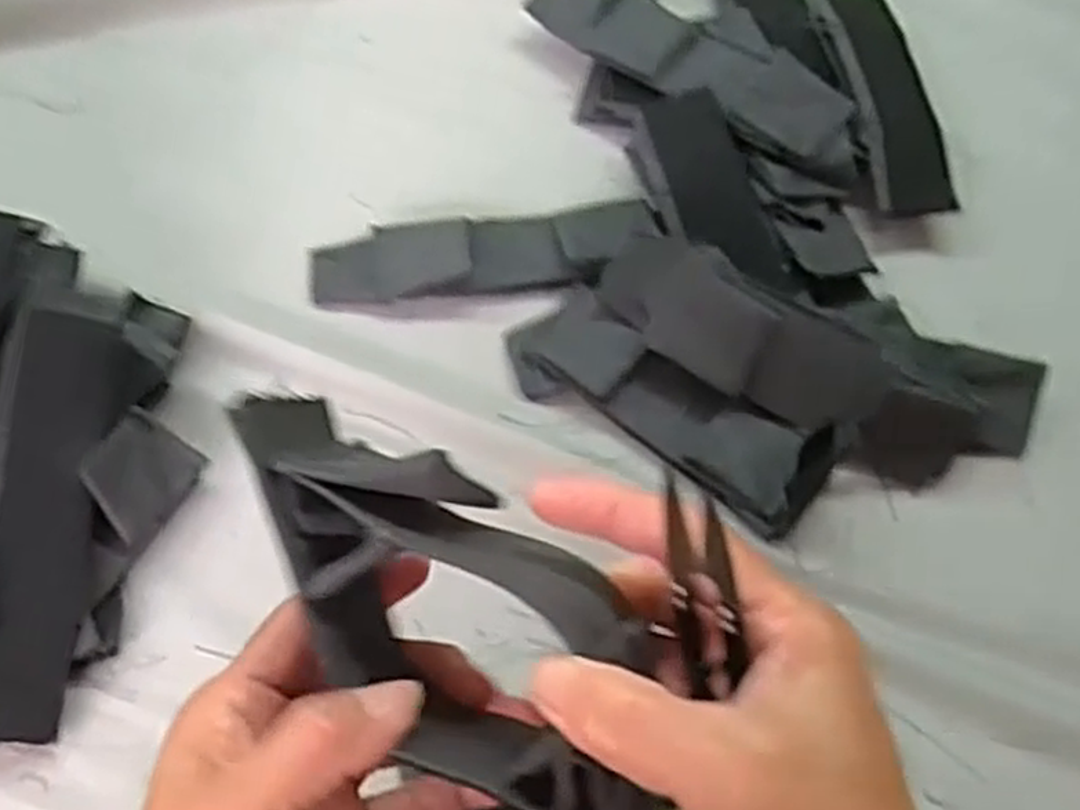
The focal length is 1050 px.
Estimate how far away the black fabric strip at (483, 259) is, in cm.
55.4
